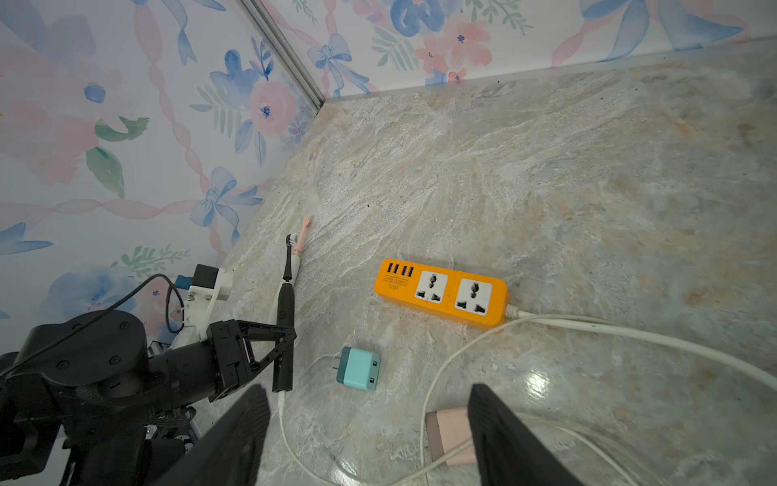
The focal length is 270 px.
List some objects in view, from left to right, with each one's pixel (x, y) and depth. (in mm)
- teal charger adapter: [358, 369], 328 mm
- orange power strip: [480, 302], 291 mm

